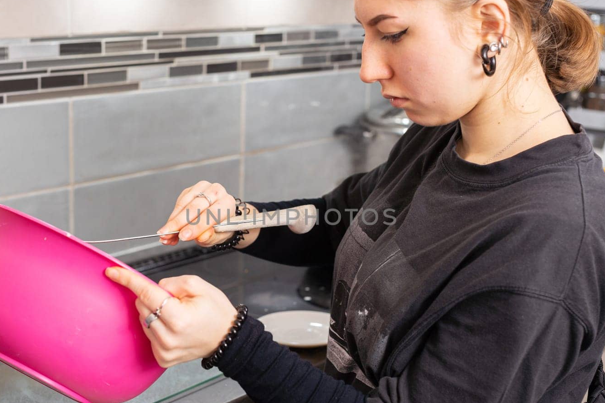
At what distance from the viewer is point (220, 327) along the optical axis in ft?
2.45

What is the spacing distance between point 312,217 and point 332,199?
101mm

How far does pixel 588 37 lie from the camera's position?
903 millimetres

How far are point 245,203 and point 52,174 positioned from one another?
17.7 inches

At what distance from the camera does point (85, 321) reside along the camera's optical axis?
72 centimetres

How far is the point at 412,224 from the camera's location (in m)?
0.86

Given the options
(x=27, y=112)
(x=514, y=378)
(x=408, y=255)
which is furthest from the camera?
(x=27, y=112)

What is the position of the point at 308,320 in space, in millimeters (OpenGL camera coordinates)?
(11, -206, -1327)

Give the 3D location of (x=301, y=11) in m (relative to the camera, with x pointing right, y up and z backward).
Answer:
(0.00, 0.42, -1.72)

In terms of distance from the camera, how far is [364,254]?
941 mm

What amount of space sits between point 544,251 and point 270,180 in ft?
3.57

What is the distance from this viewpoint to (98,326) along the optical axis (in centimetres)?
73

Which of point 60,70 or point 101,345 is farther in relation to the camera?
point 60,70

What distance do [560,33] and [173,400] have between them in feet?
2.22

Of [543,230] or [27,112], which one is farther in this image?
[27,112]

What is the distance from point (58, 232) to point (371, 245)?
387 mm

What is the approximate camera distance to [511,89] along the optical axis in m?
0.82

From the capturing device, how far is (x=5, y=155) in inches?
49.5

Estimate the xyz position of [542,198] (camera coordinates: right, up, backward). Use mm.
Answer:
(227, 3, -734)

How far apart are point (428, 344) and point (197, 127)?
92 cm

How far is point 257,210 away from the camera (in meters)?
1.06

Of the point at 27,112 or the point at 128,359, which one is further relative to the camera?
the point at 27,112

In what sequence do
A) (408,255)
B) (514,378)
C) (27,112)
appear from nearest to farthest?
(514,378)
(408,255)
(27,112)
